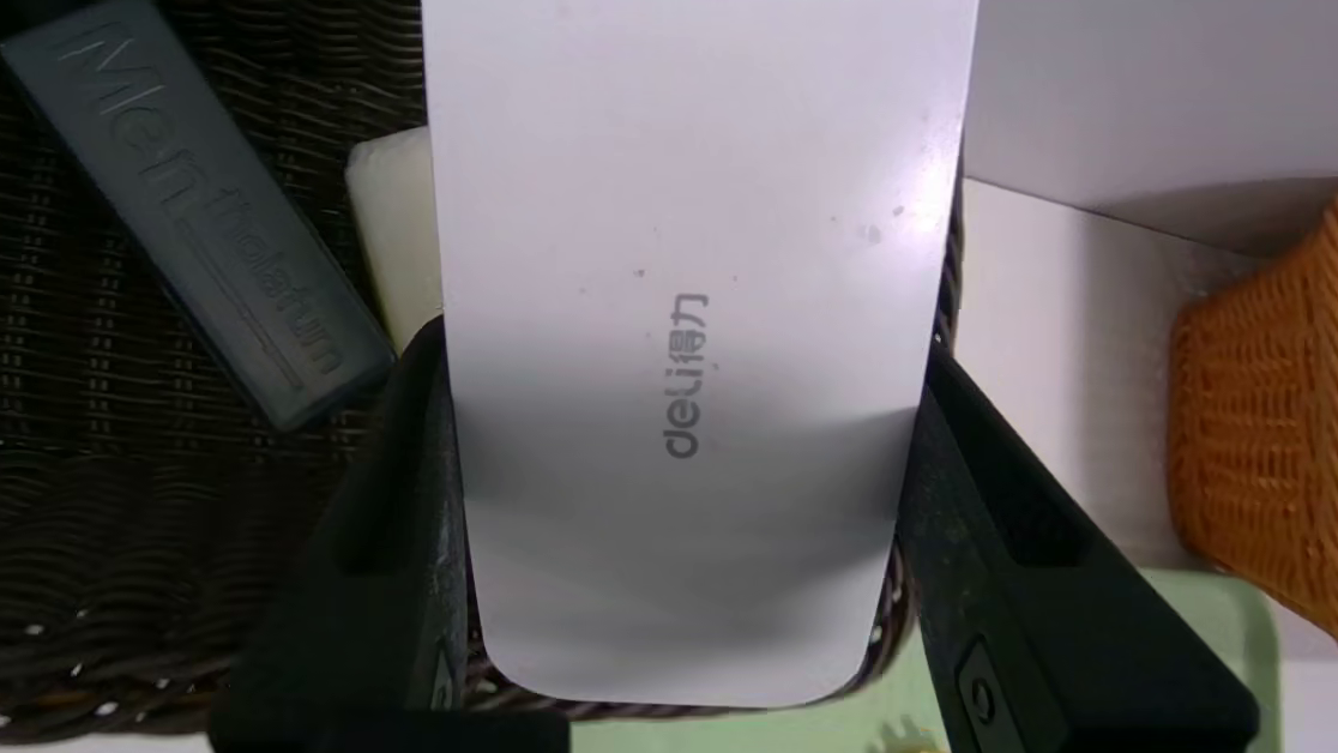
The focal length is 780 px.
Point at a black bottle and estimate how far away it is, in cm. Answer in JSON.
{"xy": [194, 214], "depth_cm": 17.3}
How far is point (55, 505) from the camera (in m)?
0.190
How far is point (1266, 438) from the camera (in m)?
0.318
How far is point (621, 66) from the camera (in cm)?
8.1
